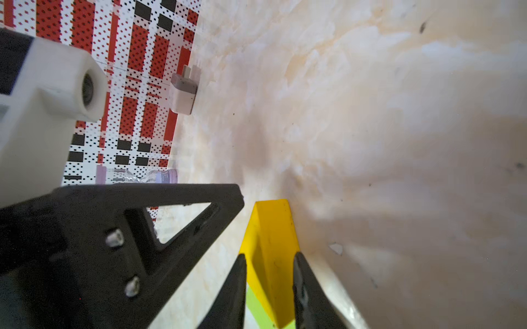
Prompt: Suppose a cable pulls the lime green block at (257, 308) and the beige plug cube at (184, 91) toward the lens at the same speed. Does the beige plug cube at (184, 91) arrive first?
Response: No

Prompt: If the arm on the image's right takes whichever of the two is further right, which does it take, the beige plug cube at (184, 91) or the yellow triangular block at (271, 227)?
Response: The yellow triangular block

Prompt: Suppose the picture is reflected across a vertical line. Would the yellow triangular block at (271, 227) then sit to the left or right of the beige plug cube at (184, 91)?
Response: Left

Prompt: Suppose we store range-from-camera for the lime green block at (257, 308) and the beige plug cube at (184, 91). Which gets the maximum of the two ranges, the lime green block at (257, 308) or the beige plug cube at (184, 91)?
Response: The beige plug cube

